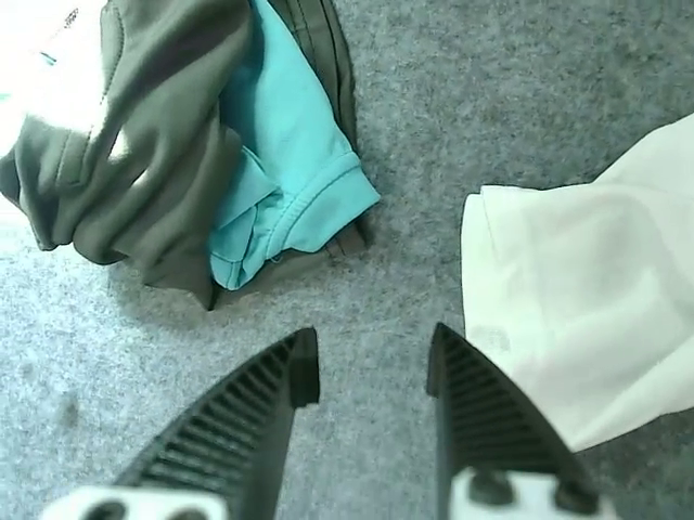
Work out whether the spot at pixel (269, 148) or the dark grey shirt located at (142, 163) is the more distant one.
the spot at pixel (269, 148)
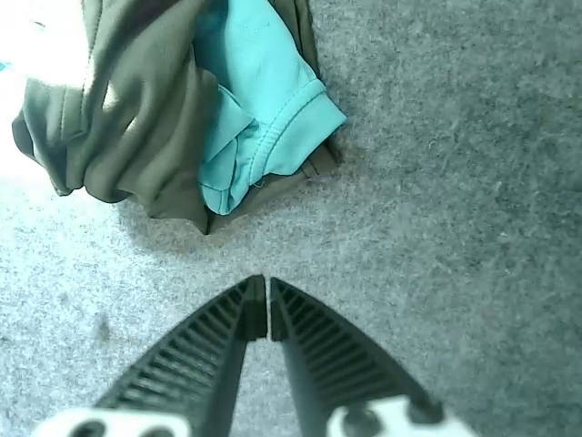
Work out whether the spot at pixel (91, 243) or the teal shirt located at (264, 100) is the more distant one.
the spot at pixel (91, 243)
